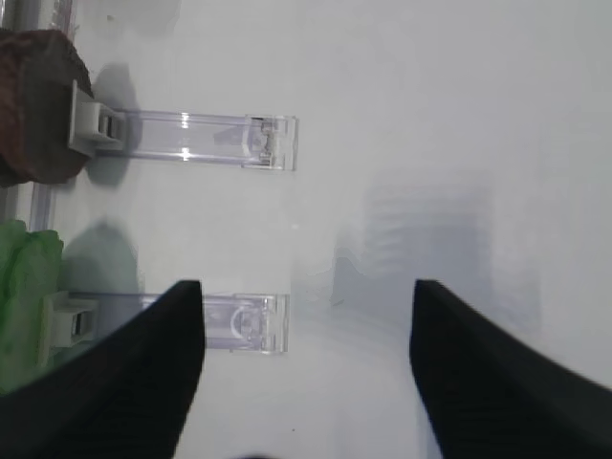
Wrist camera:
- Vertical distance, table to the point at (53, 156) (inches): 2.2
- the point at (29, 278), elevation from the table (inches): 2.8
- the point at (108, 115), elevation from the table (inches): 1.1
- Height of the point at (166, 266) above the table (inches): 0.0
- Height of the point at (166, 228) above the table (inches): 0.0
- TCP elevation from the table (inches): 8.0
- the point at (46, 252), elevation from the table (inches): 2.0
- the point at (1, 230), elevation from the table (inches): 3.3
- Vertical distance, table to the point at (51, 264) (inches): 1.7
